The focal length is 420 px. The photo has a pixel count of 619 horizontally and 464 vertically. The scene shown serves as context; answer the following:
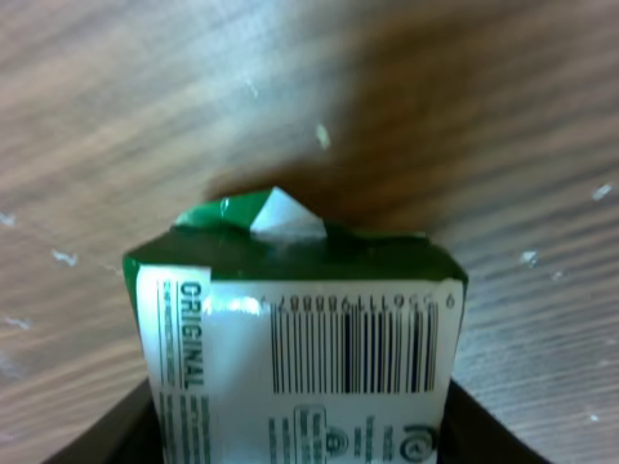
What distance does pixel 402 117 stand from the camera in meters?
0.086

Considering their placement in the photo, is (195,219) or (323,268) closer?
(323,268)

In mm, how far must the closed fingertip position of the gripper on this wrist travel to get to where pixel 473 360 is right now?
50

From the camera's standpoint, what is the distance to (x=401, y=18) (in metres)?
0.078

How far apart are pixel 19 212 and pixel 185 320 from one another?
0.072 m

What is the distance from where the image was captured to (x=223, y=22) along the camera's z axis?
0.265 feet

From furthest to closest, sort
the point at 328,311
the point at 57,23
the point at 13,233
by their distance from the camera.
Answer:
the point at 13,233
the point at 57,23
the point at 328,311

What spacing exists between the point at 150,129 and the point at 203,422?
2.42 inches

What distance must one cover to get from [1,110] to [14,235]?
0.109 ft

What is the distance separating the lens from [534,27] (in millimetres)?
77

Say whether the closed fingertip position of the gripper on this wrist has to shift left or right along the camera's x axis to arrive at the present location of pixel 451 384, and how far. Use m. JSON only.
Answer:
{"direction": "right", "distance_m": 0.029}

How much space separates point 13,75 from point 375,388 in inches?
3.85

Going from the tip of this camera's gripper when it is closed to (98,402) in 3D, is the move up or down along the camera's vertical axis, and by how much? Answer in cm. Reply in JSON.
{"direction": "down", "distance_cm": 2.1}

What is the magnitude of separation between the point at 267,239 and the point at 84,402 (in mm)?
102

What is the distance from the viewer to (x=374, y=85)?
0.275 ft

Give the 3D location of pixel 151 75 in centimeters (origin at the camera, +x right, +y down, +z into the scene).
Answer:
(-3.3, -3.3, 8.6)

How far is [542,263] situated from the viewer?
0.098 metres

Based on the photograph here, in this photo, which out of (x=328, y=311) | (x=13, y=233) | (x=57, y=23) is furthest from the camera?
(x=13, y=233)

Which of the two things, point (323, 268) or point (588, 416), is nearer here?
point (323, 268)

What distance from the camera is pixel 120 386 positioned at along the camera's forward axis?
0.424 ft

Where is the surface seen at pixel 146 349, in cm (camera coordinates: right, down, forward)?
(-2.5, 1.8, 6.4)

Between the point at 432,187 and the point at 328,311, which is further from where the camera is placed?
the point at 432,187

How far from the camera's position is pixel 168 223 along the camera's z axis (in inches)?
4.00

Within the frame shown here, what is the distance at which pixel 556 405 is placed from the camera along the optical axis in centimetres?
11.7

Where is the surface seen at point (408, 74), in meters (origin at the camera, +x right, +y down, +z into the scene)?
(0.019, -0.031, 0.082)

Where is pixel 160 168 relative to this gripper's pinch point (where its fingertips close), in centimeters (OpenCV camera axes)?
(-3.2, -4.9, 0.1)
